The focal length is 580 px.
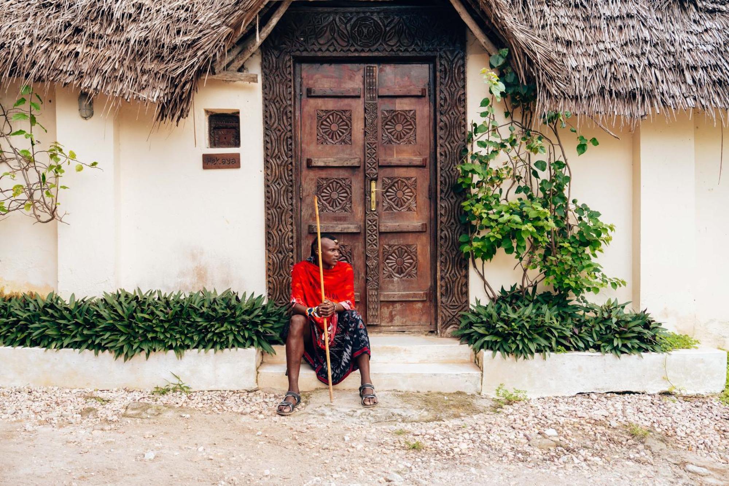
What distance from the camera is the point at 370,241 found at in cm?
489

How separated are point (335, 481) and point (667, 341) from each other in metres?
2.89

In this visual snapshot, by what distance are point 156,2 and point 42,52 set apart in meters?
0.95

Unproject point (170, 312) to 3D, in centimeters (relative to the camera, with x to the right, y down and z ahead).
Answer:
(-144, 51, 428)

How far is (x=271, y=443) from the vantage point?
136 inches

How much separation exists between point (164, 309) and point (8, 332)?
124 centimetres

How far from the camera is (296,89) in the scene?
486 cm

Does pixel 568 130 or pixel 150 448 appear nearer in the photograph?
pixel 150 448

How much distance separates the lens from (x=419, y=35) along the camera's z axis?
4.80m

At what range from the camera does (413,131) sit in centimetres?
489

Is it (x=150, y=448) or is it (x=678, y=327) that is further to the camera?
(x=678, y=327)

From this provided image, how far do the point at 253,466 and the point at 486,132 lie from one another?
3.04m

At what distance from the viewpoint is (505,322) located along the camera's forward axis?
434 centimetres

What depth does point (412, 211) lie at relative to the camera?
4918 millimetres

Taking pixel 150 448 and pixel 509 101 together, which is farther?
pixel 509 101

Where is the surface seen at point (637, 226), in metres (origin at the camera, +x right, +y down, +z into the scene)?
(2.25, -0.14, 4.77)

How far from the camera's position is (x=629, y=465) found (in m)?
3.24

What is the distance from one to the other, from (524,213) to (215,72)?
8.75 feet

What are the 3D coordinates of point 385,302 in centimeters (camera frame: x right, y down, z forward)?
(18, 51, 494)

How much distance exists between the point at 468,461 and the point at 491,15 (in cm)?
317

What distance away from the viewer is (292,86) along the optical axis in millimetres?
4793
